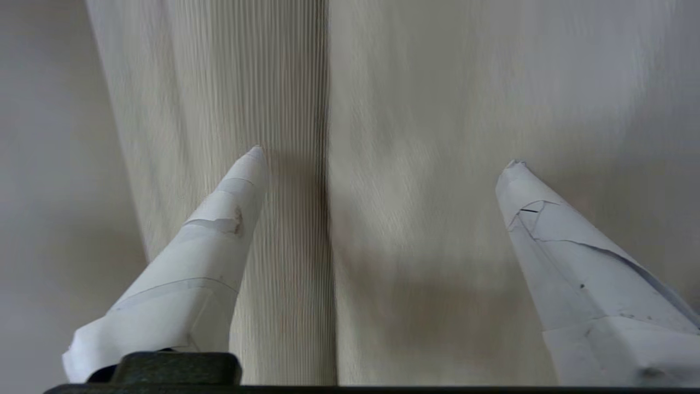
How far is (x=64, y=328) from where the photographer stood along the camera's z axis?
1.719 ft
